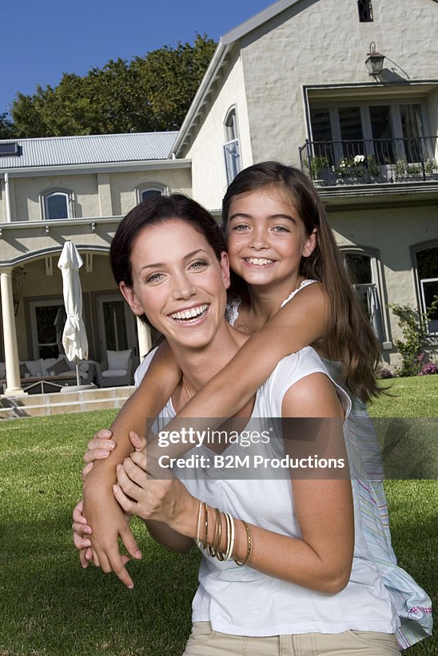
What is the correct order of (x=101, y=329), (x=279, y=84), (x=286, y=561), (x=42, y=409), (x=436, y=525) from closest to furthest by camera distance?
(x=286, y=561) → (x=436, y=525) → (x=42, y=409) → (x=279, y=84) → (x=101, y=329)

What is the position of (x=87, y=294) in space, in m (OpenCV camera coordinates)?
(-3.61, -0.91, 21.20)

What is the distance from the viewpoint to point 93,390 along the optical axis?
15.3 m

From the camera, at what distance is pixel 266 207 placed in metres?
2.23

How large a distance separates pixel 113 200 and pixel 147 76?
13.0m

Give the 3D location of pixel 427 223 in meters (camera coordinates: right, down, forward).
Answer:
(4.93, -2.47, 18.41)

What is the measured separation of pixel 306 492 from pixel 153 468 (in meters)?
0.30

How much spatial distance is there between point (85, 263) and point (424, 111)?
9.12m

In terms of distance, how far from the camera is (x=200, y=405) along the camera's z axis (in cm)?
162

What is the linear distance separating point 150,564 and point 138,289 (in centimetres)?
319

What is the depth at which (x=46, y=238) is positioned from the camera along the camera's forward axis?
17.0 m

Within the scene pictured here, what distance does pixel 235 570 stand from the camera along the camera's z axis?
5.53ft

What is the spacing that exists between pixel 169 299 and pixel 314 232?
2.09 feet

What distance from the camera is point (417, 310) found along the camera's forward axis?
18.1m

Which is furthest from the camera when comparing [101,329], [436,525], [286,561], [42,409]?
[101,329]

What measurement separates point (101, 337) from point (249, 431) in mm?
19940

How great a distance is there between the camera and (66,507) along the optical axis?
20.1 feet

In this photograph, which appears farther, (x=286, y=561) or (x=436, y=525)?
(x=436, y=525)

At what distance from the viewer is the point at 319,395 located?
1531 mm

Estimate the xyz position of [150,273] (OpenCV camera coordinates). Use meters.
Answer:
(-0.16, -0.13, 1.84)

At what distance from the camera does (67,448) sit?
8816mm

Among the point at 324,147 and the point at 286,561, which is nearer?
the point at 286,561

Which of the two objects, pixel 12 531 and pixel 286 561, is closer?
pixel 286 561
